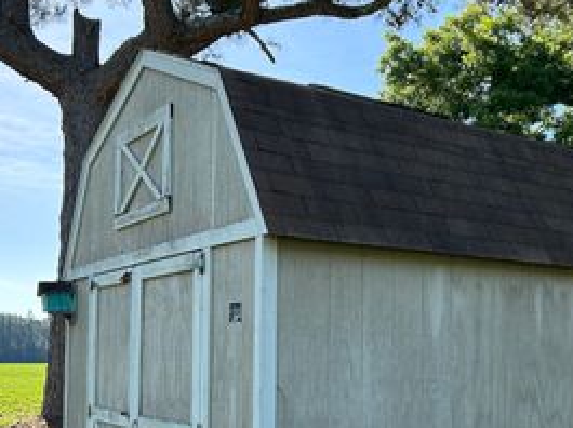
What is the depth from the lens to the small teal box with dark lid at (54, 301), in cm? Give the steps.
Edge pixels: (37, 295), (75, 295)
Actual span across the view ≈ 30.4 cm
Span in the image = 75 − 37 = 38 px
Focal length ≈ 720 px
Distance = focal length × actual span / span in the image = 720 × 30.4 / 38 = 576.0 cm
